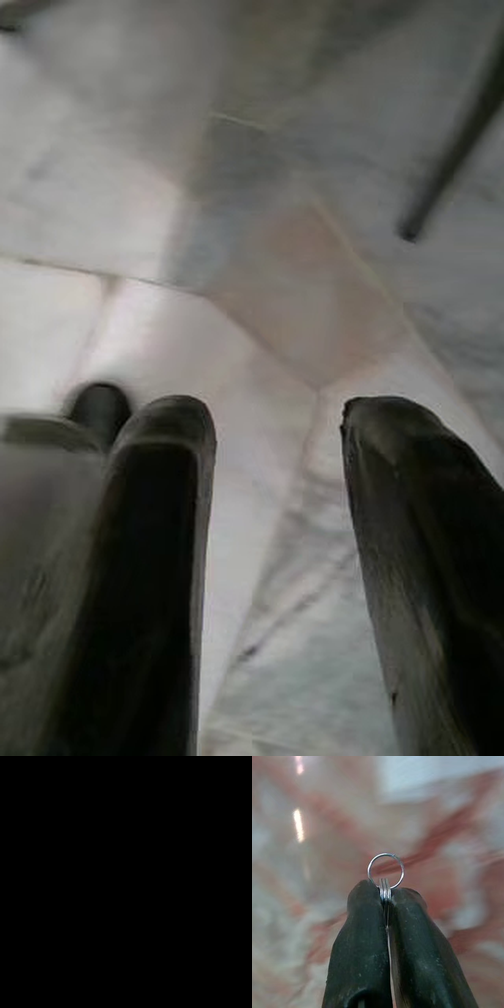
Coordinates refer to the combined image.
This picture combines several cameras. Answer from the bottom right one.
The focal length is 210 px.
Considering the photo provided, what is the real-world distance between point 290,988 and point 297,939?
140 mm

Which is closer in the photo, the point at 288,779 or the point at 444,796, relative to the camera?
the point at 444,796

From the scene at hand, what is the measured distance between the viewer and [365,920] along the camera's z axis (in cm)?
6.7

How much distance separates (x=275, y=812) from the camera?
0.699 ft

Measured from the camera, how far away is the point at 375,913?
0.07 metres

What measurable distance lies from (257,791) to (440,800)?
0.585ft

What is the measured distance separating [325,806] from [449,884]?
129 millimetres

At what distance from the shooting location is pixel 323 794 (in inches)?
7.38

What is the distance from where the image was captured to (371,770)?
0.16 metres

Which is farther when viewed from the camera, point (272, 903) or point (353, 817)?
point (272, 903)

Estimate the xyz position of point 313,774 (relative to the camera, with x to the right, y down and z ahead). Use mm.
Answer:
(-57, -94, 182)

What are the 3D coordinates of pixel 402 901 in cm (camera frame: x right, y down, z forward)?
(0.9, 0.7, 7.9)

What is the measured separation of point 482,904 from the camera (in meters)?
0.18

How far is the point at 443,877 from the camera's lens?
0.18m

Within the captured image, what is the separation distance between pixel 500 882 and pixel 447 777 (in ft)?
0.29

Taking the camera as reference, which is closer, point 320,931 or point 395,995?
point 395,995

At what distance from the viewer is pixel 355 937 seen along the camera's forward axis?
0.06m
